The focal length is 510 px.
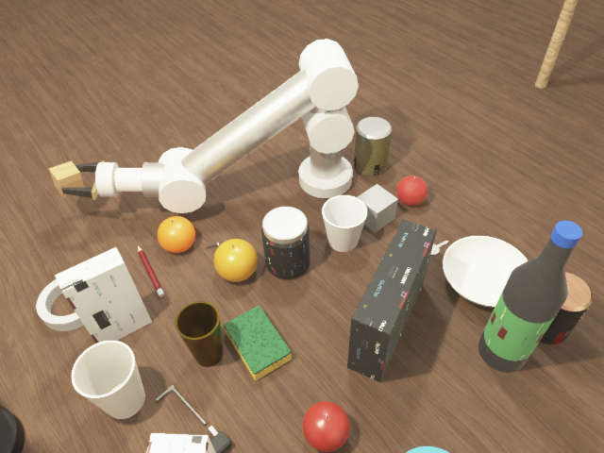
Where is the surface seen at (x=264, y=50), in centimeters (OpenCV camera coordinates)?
(-10.9, -51.5, 149.1)

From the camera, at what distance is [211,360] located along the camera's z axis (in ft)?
2.676

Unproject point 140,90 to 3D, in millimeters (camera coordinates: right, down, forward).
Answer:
(-435, -367, 1371)

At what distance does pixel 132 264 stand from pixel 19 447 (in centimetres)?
35.3

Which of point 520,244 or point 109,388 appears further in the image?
point 520,244

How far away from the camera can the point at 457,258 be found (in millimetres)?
945

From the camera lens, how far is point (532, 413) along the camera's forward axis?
0.766 m

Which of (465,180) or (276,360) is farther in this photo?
(465,180)

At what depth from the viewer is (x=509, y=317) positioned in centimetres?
72.0

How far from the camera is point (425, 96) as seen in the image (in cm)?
131.6

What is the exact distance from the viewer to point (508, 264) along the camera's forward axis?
0.934 metres

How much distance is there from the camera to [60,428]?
2.527 feet

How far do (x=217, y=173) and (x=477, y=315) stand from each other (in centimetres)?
53.8

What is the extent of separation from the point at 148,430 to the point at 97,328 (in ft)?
0.597

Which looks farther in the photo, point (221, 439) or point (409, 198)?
point (409, 198)

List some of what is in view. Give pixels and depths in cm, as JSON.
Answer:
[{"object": "cup", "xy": [199, 326], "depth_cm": 82.4}]

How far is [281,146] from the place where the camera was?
3.929ft

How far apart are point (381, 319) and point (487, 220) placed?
1.434 ft
